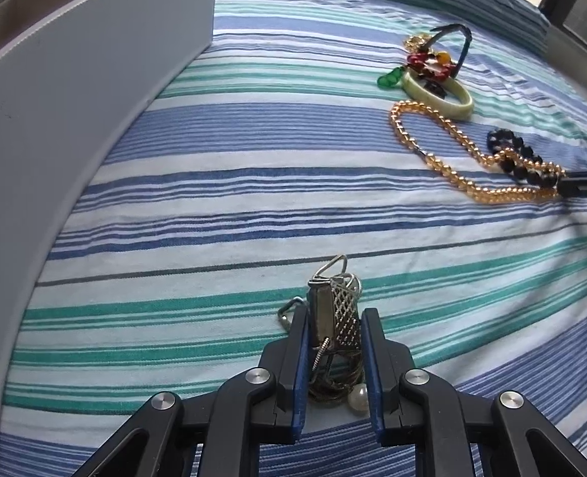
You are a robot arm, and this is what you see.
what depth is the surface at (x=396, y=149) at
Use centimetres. 20.3 cm from the camera.
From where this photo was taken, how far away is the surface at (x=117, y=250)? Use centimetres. 13.9 cm or so.
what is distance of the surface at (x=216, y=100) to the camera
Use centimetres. 20.9 cm or so.
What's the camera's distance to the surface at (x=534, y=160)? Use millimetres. Looks like 225 mm.
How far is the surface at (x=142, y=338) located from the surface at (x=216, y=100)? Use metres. Roughly 0.169 m.
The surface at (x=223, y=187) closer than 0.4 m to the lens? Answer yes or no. Yes
